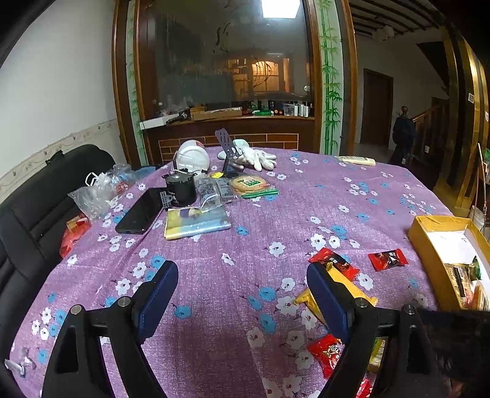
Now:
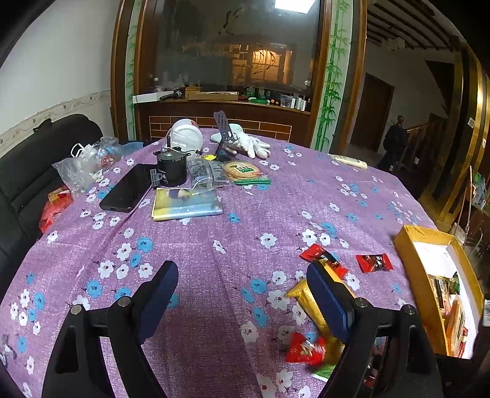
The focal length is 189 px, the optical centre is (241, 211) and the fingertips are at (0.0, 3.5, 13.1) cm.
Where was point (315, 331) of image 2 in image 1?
[326, 334]
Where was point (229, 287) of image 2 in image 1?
[236, 296]
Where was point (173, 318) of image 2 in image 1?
[185, 328]
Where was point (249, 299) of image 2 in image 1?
[256, 307]
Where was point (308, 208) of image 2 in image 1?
[316, 212]
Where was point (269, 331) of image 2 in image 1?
[278, 336]
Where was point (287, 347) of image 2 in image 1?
[296, 352]
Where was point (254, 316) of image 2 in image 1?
[262, 322]
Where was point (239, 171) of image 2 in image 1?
[246, 185]
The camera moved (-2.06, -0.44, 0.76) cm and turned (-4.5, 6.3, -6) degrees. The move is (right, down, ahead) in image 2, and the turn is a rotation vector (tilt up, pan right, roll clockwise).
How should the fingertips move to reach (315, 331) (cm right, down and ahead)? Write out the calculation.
Same point in image 1: (326, 334)
Lens distortion: significant, but it mostly cancels in the depth
With the camera's turn undone = (326, 334) rotated by (4.5, -6.3, 6) degrees = (288, 316)
Disparity in x = 288 - 315 = -27 px
Pixels from centre = 288 - 241 = 47 px
Depth = (focal length * move right - pixels from centre * move ahead) / disparity = (189 * (-2.06) - 47 * 0.76) / (-27) = (-389.34 - 35.72) / (-27) = -425.06 / (-27) = 15.7 cm
Right of the camera ≈ 7.6 cm
Down from the camera ≈ 12.4 cm
Offset = (right, down, depth) - fingertips = (7.6, 12.4, 15.7) - (0.0, 3.5, 13.1) = (7.6, 8.9, 2.6) cm
If I closed now, would that point be between the fingertips? no
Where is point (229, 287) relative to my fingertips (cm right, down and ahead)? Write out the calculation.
Same point in image 1: (236, 296)
Lens distortion: small
With the camera's turn undone = (236, 296) rotated by (4.5, -6.3, 6) degrees = (208, 278)
Disparity in x = 208 - 229 = -21 px
Pixels from centre = 208 - 241 = -33 px
Depth = (focal length * move right - pixels from centre * move ahead) / disparity = (189 * (-2.06) - (-33) * 0.76) / (-21) = (-389.34 - (-25.08)) / (-21) = -364.26 / (-21) = 17.3 cm
Right of the camera ≈ -1.2 cm
Down from the camera ≈ 7.4 cm
Offset = (right, down, depth) - fingertips = (-1.2, 7.4, 17.3) - (0.0, 3.5, 13.1) = (-1.2, 3.9, 4.2) cm
If I closed now, would that point be between the fingertips? no
